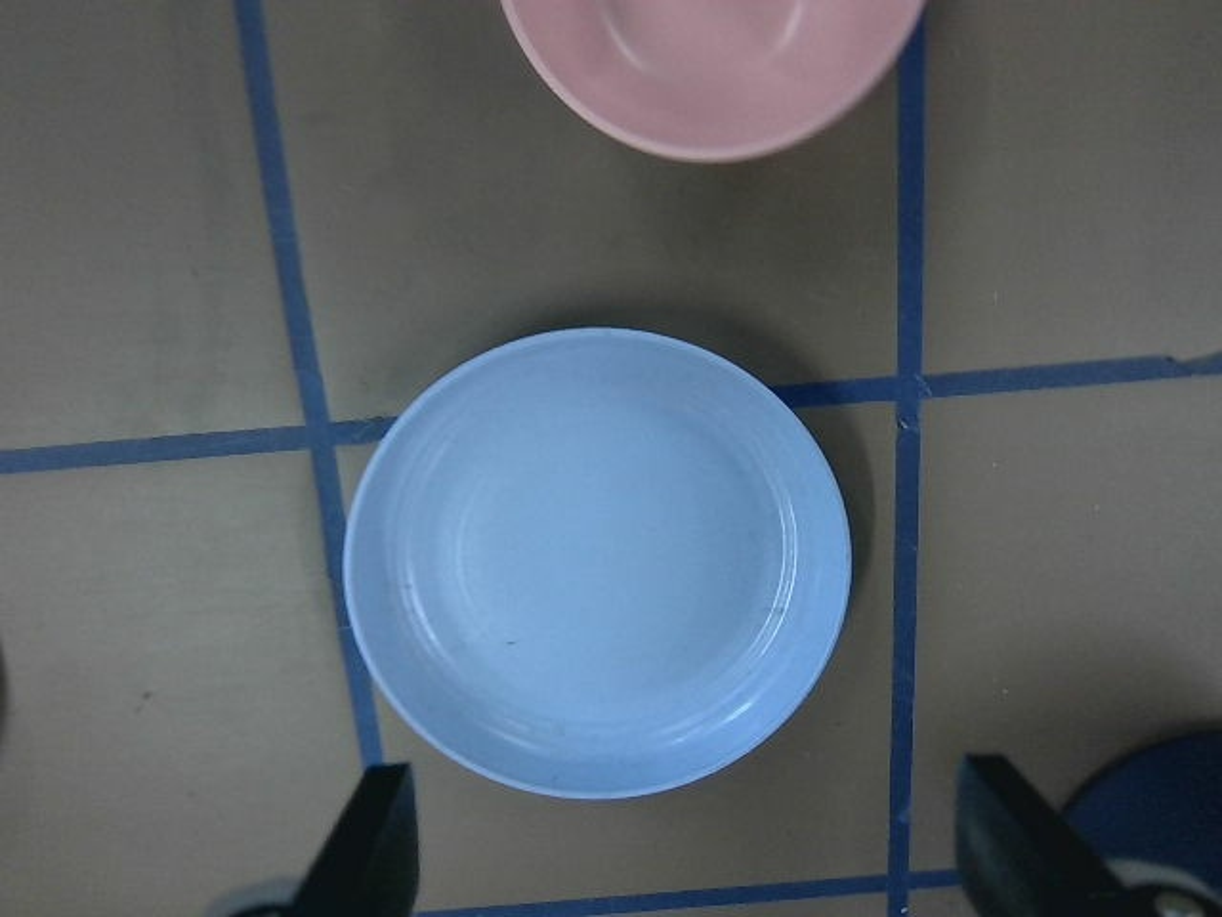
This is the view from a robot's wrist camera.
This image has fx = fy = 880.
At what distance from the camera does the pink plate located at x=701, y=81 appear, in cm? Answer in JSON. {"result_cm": 31.3}
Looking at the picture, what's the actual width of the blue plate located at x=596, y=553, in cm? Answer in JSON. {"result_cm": 20.2}
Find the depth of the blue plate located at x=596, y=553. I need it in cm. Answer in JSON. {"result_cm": 37.4}
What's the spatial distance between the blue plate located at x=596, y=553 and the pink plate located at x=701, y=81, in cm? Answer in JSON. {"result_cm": 18.9}
